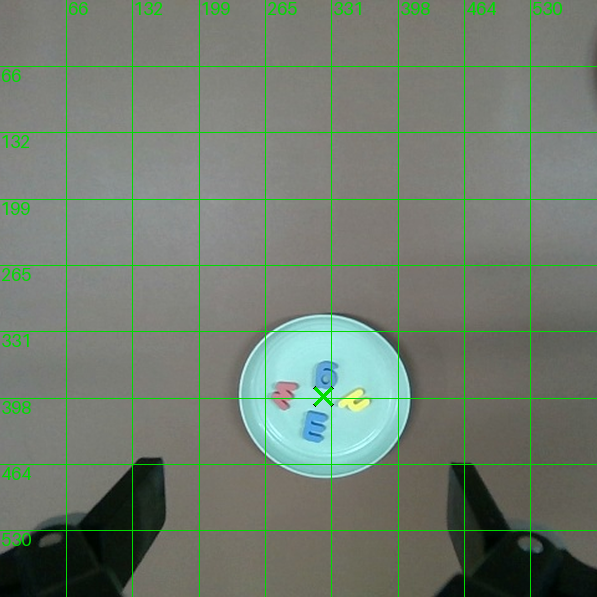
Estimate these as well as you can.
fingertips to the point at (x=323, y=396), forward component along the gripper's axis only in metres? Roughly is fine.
Close to 0.41 meters.

